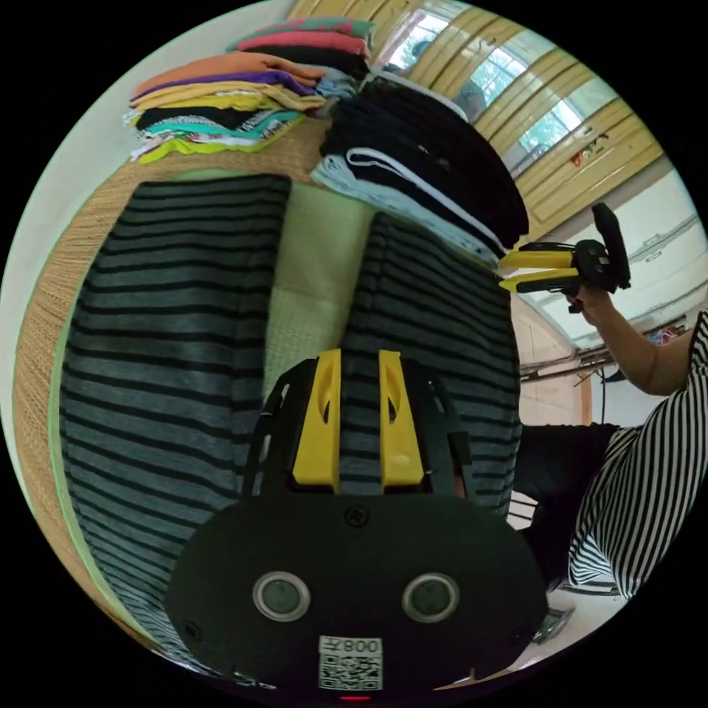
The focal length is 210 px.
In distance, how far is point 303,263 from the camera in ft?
0.59

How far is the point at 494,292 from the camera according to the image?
0.24 m

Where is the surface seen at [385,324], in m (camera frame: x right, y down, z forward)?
(0.024, -0.032, 0.184)

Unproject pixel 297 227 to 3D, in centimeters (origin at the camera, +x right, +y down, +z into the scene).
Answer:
(-6.4, -13.9, 18.6)

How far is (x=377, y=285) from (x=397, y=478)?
6.57 inches

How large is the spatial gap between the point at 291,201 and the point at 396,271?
0.15 m

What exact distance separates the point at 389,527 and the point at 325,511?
18mm

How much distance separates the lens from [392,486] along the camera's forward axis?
0.203 ft

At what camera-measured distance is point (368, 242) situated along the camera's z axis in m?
0.20

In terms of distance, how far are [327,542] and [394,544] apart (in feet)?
0.06

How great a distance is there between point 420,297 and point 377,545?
205mm

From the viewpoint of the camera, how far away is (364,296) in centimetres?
18.2

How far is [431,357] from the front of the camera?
195mm

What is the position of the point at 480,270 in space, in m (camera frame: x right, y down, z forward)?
(0.173, -0.127, 0.249)

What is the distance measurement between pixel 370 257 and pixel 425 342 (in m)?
0.10

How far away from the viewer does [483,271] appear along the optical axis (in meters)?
0.25

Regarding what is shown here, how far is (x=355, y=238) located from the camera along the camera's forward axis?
0.666 feet

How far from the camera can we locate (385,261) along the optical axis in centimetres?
19.7
